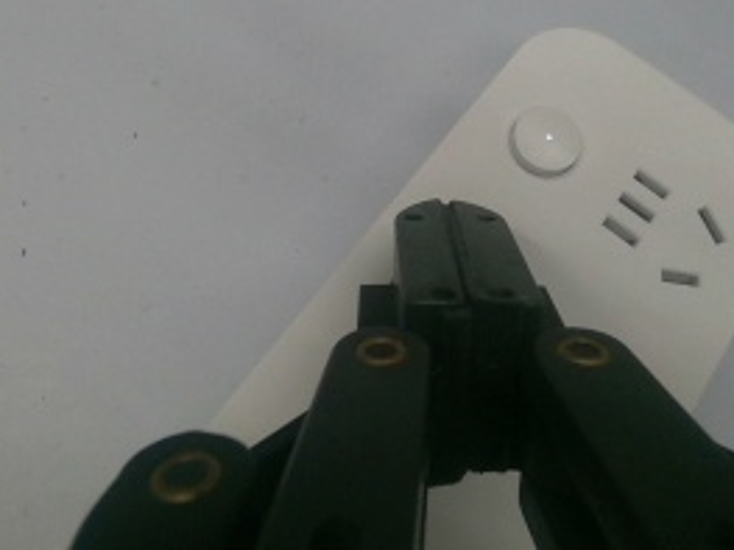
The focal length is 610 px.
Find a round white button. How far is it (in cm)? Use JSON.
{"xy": [542, 138], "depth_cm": 12.3}
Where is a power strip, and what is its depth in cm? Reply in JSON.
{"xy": [637, 194], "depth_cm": 12.2}
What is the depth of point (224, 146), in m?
0.148
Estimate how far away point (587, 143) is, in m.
0.125
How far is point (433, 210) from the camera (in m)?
0.101
